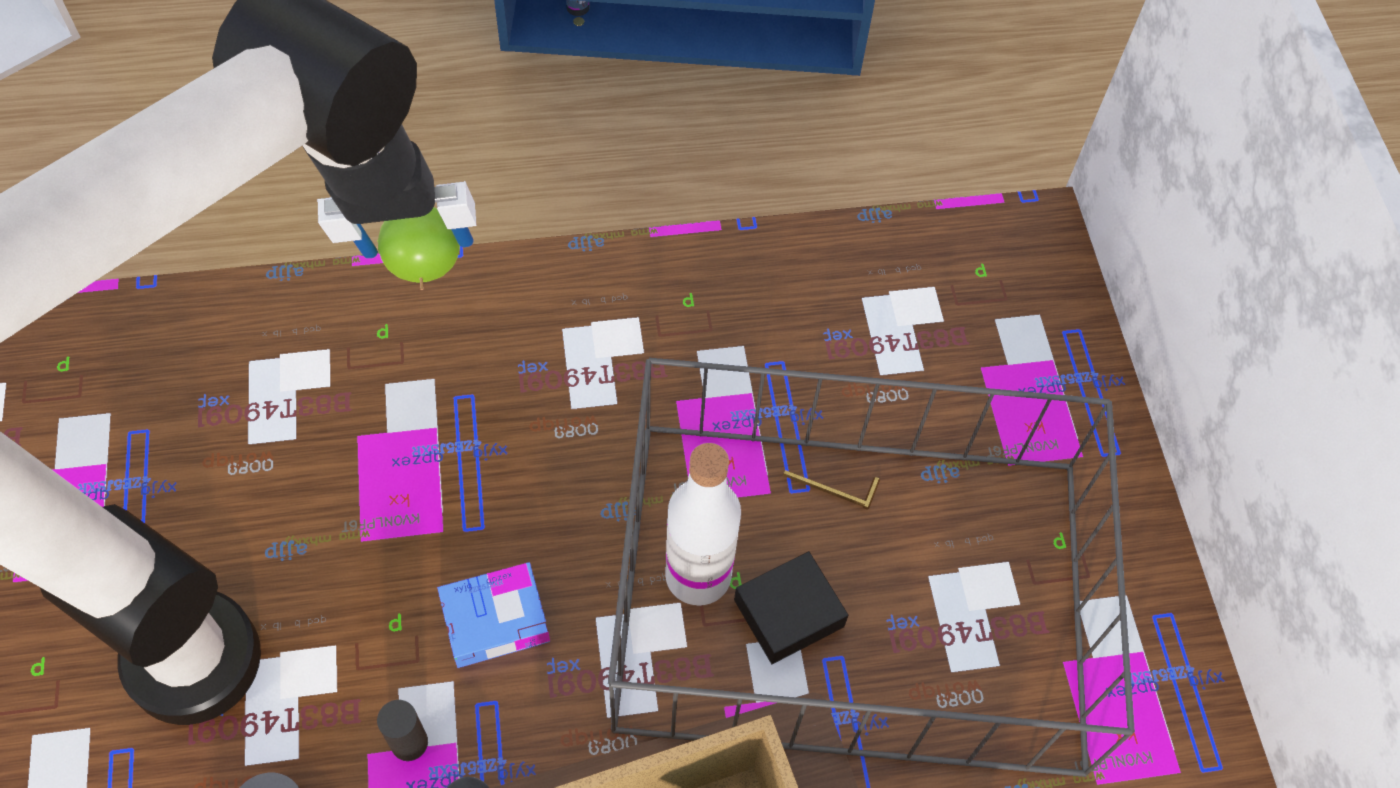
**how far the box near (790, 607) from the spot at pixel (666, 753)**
21 cm.

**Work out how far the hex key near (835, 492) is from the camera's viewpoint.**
132 cm.

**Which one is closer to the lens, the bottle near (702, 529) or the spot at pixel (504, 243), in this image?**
The bottle near (702, 529).

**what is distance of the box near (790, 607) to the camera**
123 cm.

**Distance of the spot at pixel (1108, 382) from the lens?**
139 cm.

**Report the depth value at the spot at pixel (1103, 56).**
263 cm.

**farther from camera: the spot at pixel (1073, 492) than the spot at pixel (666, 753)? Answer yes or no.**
Yes.

